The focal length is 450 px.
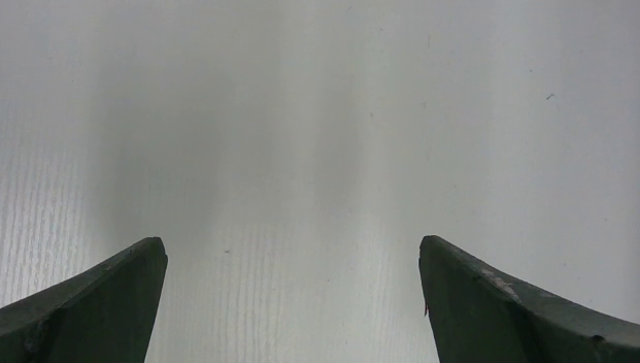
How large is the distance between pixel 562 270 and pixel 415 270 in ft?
0.473

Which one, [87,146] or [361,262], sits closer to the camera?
[87,146]

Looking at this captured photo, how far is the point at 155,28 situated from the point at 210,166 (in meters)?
0.081

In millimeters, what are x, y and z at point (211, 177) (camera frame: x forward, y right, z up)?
(251, -62, 2)

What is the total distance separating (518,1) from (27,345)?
385 millimetres

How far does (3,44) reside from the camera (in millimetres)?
210

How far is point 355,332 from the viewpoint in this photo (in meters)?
0.287

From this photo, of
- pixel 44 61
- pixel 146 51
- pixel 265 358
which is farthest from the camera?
pixel 265 358

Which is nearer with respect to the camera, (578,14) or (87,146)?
(87,146)

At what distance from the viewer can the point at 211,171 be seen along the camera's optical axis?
251 millimetres

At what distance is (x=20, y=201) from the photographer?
0.691 ft

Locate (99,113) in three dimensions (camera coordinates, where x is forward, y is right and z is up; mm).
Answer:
(227, -116, 35)

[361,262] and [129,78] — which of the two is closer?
[129,78]

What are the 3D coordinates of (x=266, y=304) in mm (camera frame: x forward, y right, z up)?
(263, -32, -74)

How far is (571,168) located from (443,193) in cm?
13.2

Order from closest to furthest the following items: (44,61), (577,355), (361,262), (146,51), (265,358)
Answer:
(577,355) < (44,61) < (146,51) < (265,358) < (361,262)

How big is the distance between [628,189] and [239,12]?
1.197 ft

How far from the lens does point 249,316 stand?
25.8 cm

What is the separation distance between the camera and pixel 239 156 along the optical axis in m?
0.258

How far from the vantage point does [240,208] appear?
0.257 m

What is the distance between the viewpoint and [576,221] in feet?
1.233

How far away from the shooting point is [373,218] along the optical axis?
29.5 cm

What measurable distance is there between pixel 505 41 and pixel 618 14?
0.137m
